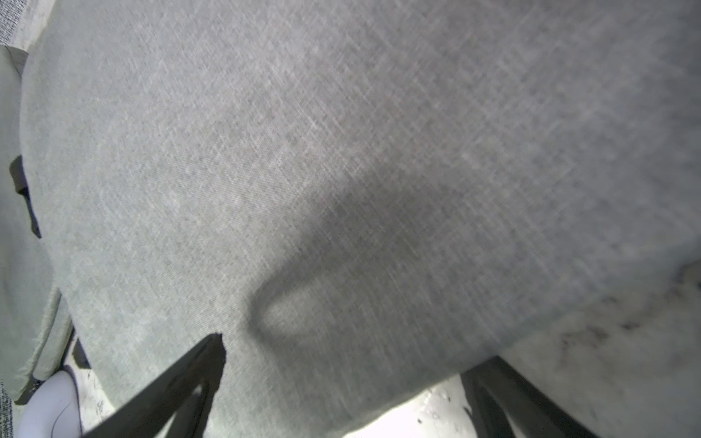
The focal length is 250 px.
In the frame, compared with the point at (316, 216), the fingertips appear lower.
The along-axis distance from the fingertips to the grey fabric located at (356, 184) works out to 2.0cm.
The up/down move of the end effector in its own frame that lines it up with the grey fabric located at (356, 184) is 5.8cm up.
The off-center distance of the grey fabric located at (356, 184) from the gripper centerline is 0.3cm to the right.
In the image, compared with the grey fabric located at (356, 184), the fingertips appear lower.
